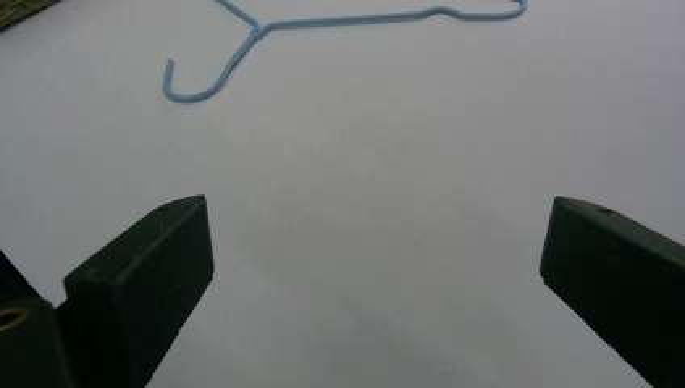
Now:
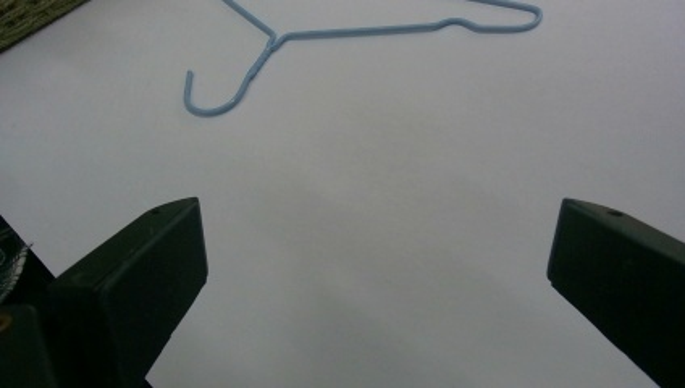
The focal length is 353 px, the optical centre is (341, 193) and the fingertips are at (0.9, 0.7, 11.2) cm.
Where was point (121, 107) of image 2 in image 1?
[99, 95]
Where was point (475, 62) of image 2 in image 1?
[461, 48]
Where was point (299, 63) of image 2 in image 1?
[284, 53]
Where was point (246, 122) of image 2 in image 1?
[228, 109]
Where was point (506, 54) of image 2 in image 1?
[492, 40]
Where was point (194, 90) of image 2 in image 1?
[174, 78]
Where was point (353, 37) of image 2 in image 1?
[337, 26]
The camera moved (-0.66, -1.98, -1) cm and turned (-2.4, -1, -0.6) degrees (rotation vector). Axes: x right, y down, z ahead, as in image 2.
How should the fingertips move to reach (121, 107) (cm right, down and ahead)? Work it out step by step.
In image 1: (99, 95)
Lens distortion: small
Corrected for the turn = (99, 95) rotated by (2.4, 1, 0.6) degrees = (106, 78)
Shift in y = 78 - 107 = -29 px
Pixels from centre = 78 - 193 = -115 px
Depth = (focal length * move down - pixels from centre * move ahead) / shift = (353 * (-1.98) - (-115) * (-1)) / (-29) = (-698.94 - 115) / (-29) = -813.94 / (-29) = 28.1 cm
Right of the camera ≈ -17.7 cm
Down from the camera ≈ -6.9 cm
From the fingertips = (right, down, depth) - fingertips = (-17.7, -6.9, 28.1) - (0.9, 0.7, 11.2) = (-18.6, -7.6, 16.9) cm
Would the fingertips close on that exact spot? no
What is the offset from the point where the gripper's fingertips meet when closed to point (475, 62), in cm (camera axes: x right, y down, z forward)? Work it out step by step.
In image 1: (461, 48)
Lens distortion: small
Corrected for the turn = (461, 48) rotated by (2.4, 1, 0.6) degrees = (472, 31)
Shift in y = 31 - 62 = -31 px
Pixels from centre = 31 - 193 = -162 px
Depth = (focal length * move down - pixels from centre * move ahead) / shift = (353 * (-1.98) - (-162) * (-1)) / (-31) = (-698.94 - 162) / (-31) = -860.94 / (-31) = 27.8 cm
Right of the camera = (x - centre x) * depth / focal length = (475 - 341) * 27.8 / 353 = 10.6 cm
Down from the camera = (y - centre y) * depth / focal length = (62 - 193) * 27.8 / 353 = -10.3 cm
From the fingertips = (right, down, depth) - fingertips = (10.6, -10.3, 27.8) - (0.9, 0.7, 11.2) = (9.7, -11.0, 16.6) cm
Would the fingertips close on that exact spot? no
